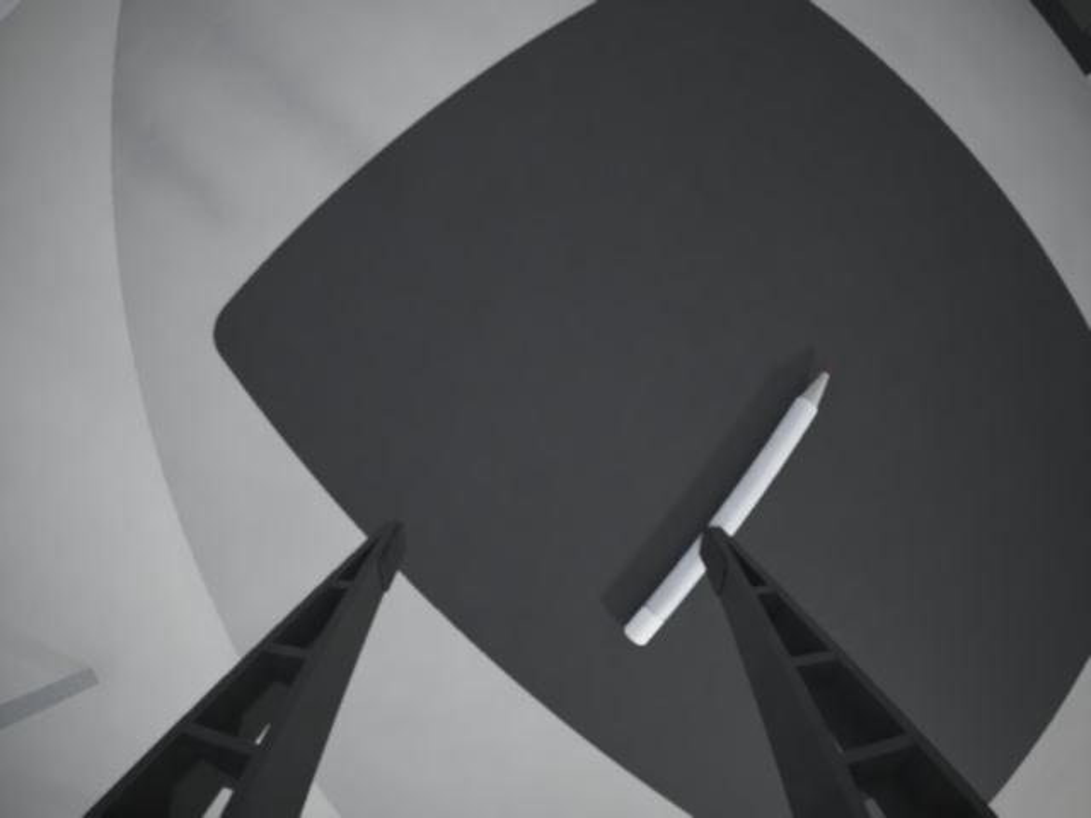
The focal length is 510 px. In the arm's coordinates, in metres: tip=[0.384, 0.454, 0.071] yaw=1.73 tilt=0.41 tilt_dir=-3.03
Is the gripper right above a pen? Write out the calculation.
Pen: pixel (730, 512)
Where the gripper would land: (549, 507)
Offset right in the image ~ 0.071 m
Offset up in the image ~ -0.001 m
Image right, in the arm's axes = (cos(yaw), sin(yaw)) = (cos(1.73), sin(1.73)) = (-0.159, 0.987)
Image up, in the arm's axes = (-sin(yaw), cos(yaw)) = (-0.987, -0.159)
Move = offset right * image right + offset up * image up = 0.071 * (-0.159, 0.987) + (-0.001) * (-0.987, -0.159) = (-0.010, 0.070) m
Goal = tip + move = (0.384, 0.454) + (-0.010, 0.070) = (0.374, 0.524) m
Length of the move = sqrt((-0.010)**2 + 0.070**2) = 0.071 m
Lined up (within 0.02 m)? 0.071 >= 0.02, so no
